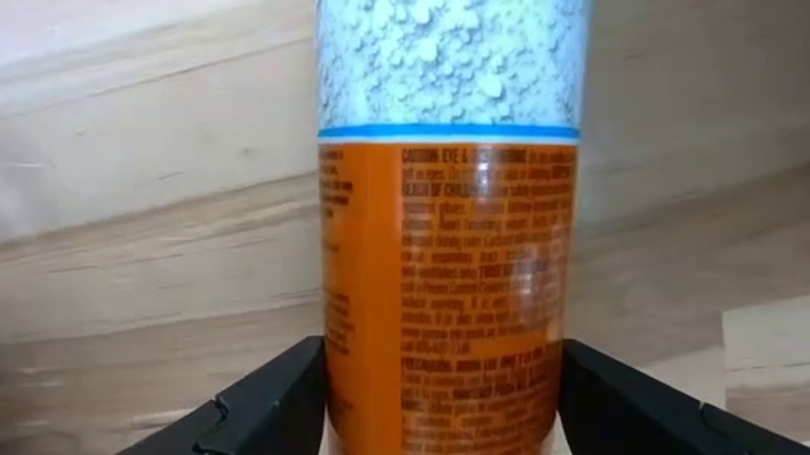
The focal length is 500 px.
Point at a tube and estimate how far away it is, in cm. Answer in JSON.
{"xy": [450, 380], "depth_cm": 8.2}
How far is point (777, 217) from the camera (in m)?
0.12
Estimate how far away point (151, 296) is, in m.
0.13
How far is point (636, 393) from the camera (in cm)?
7.8
